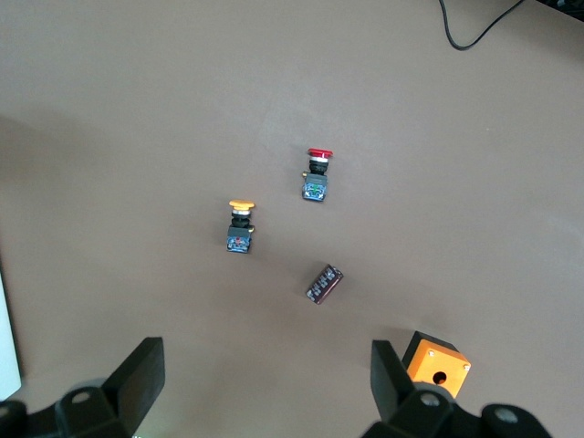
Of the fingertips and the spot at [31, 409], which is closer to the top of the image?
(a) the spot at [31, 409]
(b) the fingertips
b
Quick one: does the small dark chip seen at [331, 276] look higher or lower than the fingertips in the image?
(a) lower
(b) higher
b
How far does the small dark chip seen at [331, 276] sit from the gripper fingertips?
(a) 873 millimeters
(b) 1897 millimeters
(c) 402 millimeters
c
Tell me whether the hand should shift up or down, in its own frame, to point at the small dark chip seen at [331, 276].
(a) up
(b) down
b
